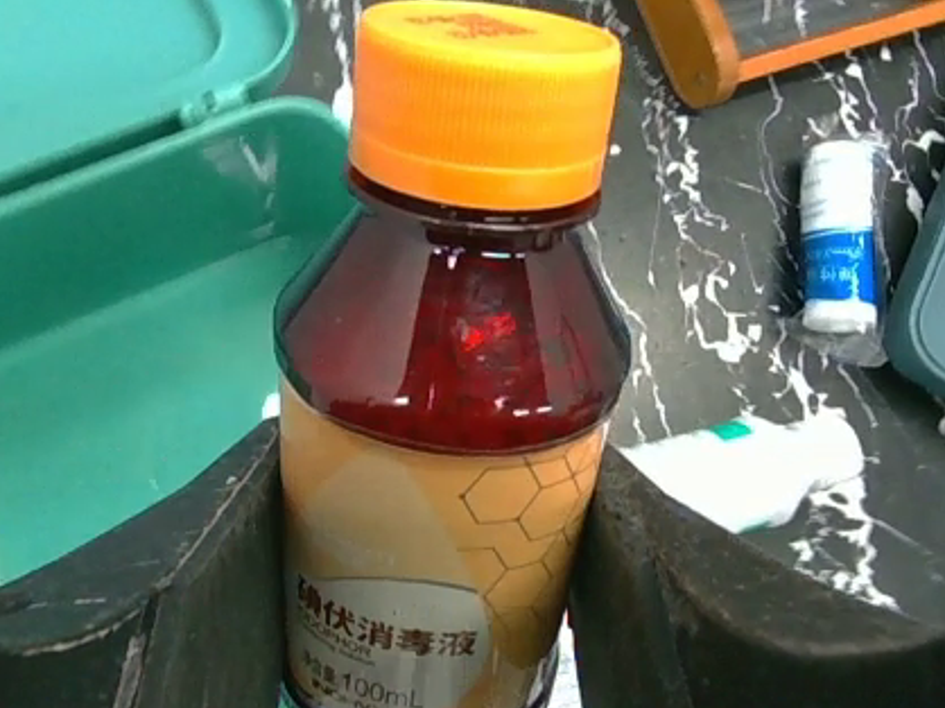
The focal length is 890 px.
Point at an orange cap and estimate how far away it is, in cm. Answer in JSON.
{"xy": [484, 100], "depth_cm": 8.8}
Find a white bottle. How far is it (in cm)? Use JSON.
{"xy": [744, 473], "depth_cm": 34.2}
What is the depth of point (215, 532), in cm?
9.3
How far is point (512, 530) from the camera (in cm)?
10.5
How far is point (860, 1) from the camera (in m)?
0.44
